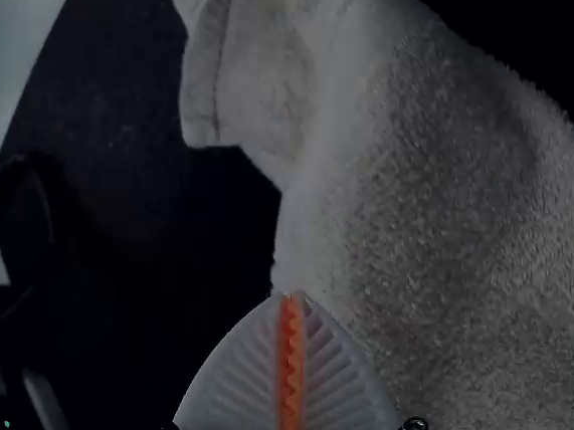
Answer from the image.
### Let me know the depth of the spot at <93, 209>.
34cm

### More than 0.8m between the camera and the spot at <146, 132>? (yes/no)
no

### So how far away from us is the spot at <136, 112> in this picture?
32cm

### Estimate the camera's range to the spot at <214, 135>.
21cm

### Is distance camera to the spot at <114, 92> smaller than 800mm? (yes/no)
yes

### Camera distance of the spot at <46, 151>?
40cm

